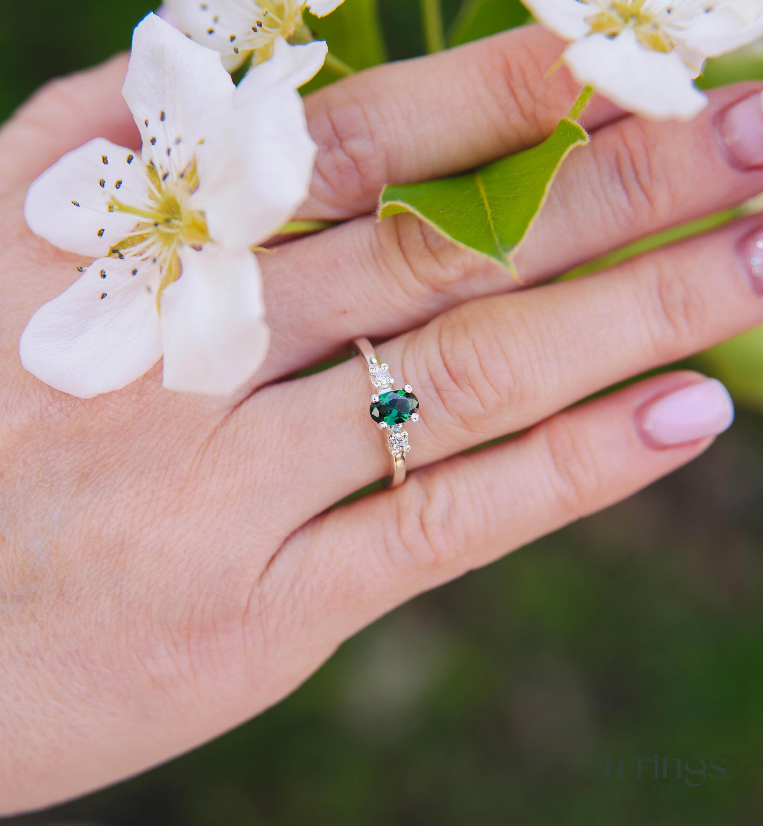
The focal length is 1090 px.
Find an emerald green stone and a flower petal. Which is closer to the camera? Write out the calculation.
Emerald green stone: at (394, 407), depth ≈ 14.9 cm
Flower petal: at (255, 168), depth ≈ 10.9 cm
Compare the depths: 10.9 < 14.9
Closer: flower petal
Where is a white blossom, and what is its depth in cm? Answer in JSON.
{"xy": [172, 223], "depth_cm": 13.3}
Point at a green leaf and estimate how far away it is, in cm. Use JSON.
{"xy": [489, 196], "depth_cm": 13.2}
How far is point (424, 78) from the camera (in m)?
0.151
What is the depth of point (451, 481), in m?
0.167
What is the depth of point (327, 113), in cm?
15.2
